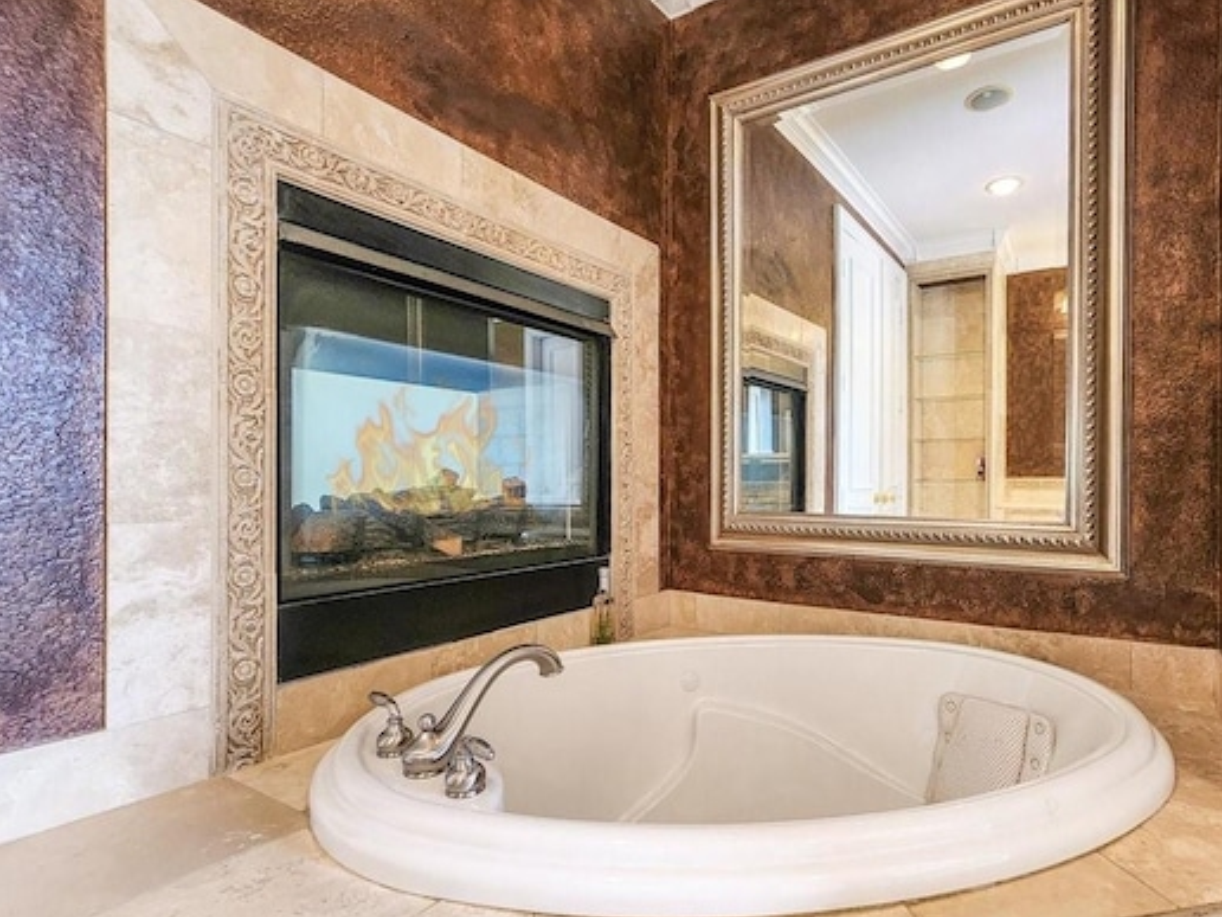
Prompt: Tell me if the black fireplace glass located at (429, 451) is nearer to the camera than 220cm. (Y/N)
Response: Y

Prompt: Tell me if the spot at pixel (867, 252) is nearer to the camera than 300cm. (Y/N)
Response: Y

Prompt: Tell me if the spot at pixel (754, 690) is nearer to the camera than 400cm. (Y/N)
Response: Y

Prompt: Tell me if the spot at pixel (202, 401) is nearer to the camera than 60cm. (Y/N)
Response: N

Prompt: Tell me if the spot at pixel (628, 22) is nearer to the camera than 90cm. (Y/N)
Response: N

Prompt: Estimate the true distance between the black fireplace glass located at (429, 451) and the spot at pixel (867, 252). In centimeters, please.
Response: 107cm

